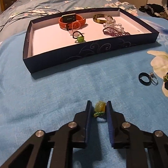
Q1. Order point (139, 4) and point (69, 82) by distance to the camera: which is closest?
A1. Point (69, 82)

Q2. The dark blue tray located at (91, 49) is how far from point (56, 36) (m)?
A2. 0.107 m

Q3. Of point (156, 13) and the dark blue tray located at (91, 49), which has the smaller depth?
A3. The dark blue tray located at (91, 49)

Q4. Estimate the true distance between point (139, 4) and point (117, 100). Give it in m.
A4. 2.279 m

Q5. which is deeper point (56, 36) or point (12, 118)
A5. Point (56, 36)

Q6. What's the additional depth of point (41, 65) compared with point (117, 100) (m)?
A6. 0.030 m

